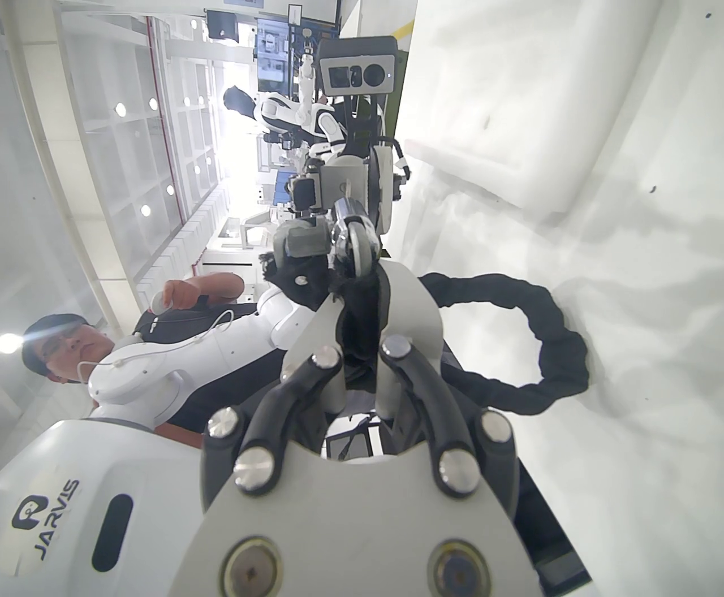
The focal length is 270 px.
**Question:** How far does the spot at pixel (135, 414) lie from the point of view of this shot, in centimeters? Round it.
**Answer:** Estimated at 41 centimeters.

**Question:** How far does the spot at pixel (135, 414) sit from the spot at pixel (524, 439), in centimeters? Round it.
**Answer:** Straight line: 54 centimeters.

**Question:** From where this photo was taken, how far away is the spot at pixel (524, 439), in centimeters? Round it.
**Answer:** The spot at pixel (524, 439) sits about 25 centimeters away.

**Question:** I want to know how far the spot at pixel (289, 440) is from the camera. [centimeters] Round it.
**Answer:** The spot at pixel (289, 440) sits about 7 centimeters away.

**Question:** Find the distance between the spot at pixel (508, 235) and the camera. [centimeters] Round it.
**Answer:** Looks like 27 centimeters.

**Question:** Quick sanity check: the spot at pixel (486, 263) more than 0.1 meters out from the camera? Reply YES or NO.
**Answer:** YES.

